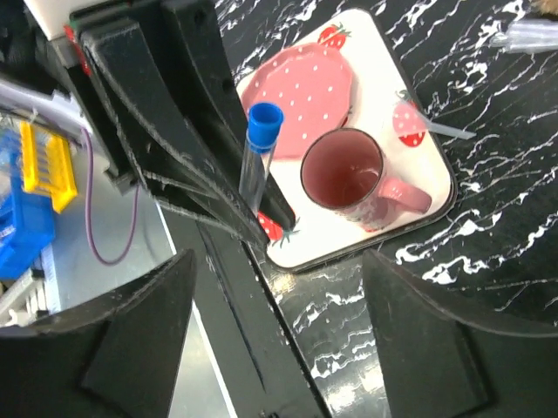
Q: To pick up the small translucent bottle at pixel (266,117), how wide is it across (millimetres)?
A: 12 millimetres
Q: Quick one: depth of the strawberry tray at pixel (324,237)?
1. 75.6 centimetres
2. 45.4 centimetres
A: 2
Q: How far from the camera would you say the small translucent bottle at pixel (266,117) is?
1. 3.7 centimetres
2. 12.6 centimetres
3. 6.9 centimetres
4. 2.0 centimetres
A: 2
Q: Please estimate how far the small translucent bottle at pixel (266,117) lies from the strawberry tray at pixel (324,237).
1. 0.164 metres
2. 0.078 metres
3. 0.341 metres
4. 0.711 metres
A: 3
